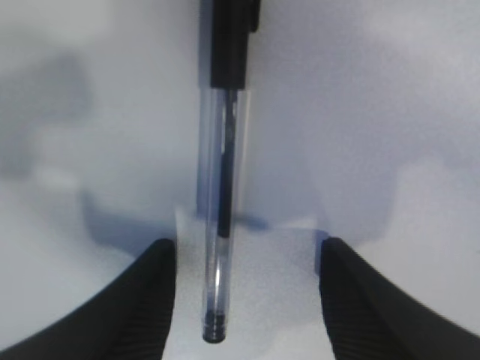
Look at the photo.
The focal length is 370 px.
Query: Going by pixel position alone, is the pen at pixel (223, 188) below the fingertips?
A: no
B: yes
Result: A
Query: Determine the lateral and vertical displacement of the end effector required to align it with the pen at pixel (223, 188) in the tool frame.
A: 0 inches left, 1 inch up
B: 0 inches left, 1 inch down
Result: A
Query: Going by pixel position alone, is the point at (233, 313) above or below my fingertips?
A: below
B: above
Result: A
